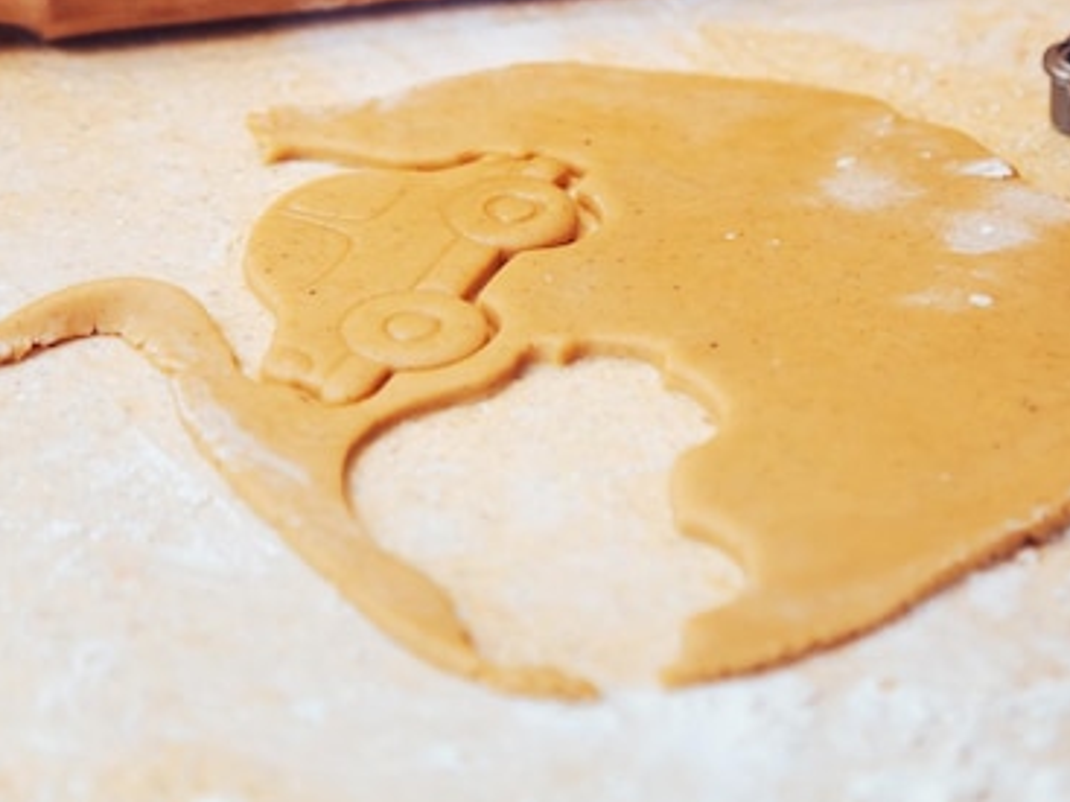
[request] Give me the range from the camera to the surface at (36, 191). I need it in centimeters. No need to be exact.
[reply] Approximately 52 cm.
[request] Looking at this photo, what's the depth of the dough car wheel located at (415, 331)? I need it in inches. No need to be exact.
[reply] Approximately 18 in.
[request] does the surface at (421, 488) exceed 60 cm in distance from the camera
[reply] nope
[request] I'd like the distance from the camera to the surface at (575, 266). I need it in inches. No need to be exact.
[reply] 19 in, roughly.
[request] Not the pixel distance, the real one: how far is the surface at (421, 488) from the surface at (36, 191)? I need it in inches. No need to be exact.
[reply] ~4 in
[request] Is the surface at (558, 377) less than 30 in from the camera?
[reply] yep
